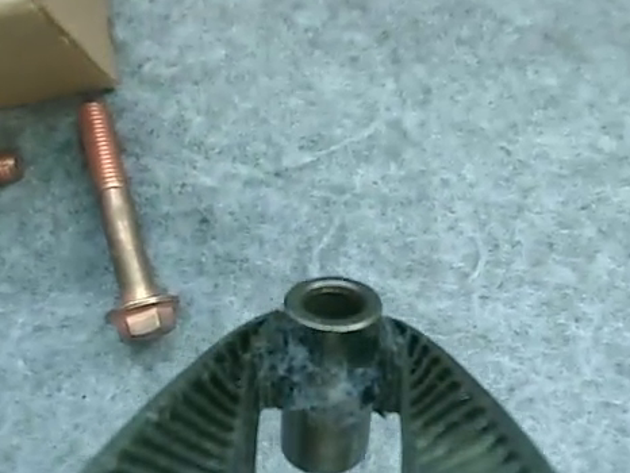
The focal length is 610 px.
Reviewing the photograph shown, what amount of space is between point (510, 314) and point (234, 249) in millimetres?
87

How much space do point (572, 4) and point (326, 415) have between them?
158 millimetres

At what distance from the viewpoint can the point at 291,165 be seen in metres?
0.19

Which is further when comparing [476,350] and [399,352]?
[476,350]

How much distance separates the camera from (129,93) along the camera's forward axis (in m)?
0.20

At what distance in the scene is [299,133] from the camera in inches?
7.66

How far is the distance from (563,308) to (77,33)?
0.528 feet

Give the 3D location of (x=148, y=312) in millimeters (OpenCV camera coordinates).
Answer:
(-47, 21, 177)

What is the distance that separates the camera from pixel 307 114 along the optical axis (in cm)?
19.5

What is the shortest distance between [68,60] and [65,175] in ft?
0.12

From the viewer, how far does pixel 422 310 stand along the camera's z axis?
0.18m

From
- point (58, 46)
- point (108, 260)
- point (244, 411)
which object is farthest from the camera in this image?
point (108, 260)

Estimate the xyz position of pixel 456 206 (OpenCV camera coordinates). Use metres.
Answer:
(0.044, -0.009, 0.187)

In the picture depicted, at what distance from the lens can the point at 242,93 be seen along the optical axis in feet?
0.65

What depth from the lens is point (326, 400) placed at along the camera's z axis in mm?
109

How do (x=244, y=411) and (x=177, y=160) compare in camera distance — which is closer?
(x=244, y=411)

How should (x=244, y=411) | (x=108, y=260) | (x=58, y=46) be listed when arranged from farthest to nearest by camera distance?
1. (x=108, y=260)
2. (x=58, y=46)
3. (x=244, y=411)

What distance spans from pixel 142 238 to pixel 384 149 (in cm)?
7.9

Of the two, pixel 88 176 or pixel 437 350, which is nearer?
pixel 437 350

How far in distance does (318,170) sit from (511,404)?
92 mm

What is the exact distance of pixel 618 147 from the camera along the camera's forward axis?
18.4cm

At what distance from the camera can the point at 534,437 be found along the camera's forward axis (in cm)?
17.6

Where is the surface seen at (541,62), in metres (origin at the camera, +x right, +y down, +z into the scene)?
(0.073, -0.056, 0.190)
